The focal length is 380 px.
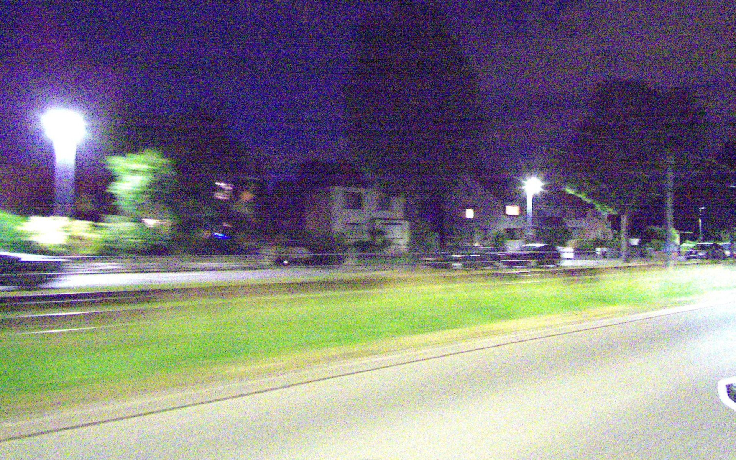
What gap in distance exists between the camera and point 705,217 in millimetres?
39244

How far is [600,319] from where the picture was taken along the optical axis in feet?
22.2

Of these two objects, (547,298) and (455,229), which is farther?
(455,229)

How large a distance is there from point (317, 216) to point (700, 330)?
32190 millimetres

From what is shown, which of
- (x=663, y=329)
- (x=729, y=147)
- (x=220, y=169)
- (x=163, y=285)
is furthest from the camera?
(x=729, y=147)

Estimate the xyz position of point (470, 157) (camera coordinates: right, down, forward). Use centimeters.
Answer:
(483, -351, 1836)

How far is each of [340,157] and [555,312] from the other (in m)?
33.5

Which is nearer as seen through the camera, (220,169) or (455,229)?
(220,169)

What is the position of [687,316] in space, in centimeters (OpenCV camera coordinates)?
(613, 156, 730)

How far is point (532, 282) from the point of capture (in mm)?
7641

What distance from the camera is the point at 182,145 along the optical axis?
19.0 m

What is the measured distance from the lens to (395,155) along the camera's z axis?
17650mm

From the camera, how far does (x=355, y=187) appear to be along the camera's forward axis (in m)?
35.0

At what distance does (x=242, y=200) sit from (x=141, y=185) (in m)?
7.45

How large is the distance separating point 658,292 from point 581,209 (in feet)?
151

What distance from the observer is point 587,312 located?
7104 mm

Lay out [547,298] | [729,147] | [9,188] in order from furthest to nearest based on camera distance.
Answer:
[729,147] → [9,188] → [547,298]

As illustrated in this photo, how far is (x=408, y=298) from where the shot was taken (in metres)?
6.28

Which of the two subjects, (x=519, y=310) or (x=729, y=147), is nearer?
(x=519, y=310)

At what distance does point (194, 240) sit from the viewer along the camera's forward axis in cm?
1937

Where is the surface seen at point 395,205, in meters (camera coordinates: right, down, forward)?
(2.47, -2.57, 37.26)

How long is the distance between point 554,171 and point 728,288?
2155 cm

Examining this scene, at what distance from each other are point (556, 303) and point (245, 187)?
21.4m
